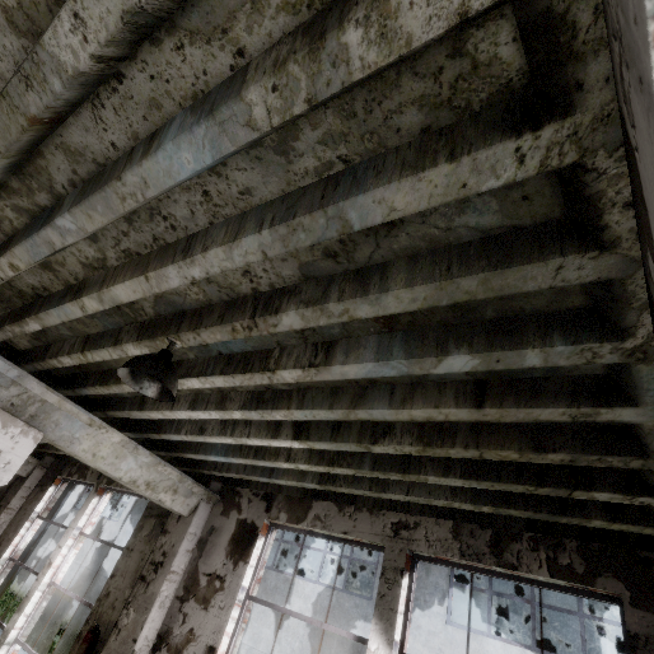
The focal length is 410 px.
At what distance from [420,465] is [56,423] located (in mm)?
3910

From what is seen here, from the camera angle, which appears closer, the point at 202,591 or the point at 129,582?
the point at 202,591

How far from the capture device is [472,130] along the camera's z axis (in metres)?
1.34

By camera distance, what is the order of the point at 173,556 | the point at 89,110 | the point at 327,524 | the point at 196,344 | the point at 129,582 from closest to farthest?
1. the point at 89,110
2. the point at 196,344
3. the point at 327,524
4. the point at 173,556
5. the point at 129,582

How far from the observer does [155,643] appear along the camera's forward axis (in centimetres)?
509

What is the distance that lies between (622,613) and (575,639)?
1051 inches

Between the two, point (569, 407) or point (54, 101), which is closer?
point (54, 101)

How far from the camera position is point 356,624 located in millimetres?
13626

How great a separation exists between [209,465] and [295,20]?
5.60 metres

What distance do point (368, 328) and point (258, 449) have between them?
2.81 metres

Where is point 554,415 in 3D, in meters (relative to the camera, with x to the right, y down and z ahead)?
(1.24, 0.47, 2.33)

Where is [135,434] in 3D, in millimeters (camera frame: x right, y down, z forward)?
(-2581, 1425, 5475)

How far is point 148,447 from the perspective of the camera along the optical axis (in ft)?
19.5

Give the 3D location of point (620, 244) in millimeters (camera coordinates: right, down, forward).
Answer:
(1004, -287, 1428)

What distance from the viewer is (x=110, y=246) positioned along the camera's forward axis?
8.45ft

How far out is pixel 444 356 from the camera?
7.22 ft

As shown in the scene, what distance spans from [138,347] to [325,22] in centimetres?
283

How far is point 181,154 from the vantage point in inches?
64.3

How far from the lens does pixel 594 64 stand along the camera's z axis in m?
1.04

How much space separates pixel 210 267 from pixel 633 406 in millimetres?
2241

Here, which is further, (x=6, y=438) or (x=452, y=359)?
(x=6, y=438)

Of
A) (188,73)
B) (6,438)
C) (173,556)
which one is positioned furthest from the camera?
(173,556)

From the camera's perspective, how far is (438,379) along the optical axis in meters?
2.68
